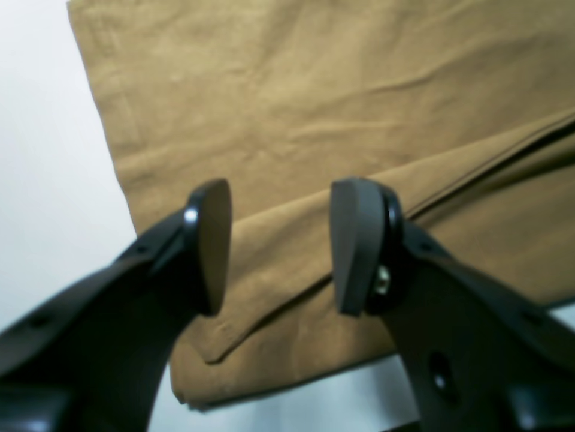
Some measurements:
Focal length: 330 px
Question: For this image, determine the depth of pixel (x=96, y=209). Answer in cm.
Answer: Approx. 20.2 centimetres

Question: From the camera's point of view, which is nearer: pixel (x=401, y=333) or pixel (x=19, y=230)?
Answer: Pixel (x=401, y=333)

Question: What depth does the camera see pixel (x=462, y=97) at (cm)?
Answer: Approx. 19.6 centimetres

Question: please estimate depth for pixel (x=156, y=32)
Answer in cm.
Answer: Approx. 21.0 centimetres

Question: How much distance separates the camera from pixel (x=113, y=123) (cm)?
Answer: Approx. 20.7 centimetres

Question: Does pixel (x=111, y=315) fall at a range of less than 10 centimetres from the camera? (yes/no)
Answer: Yes

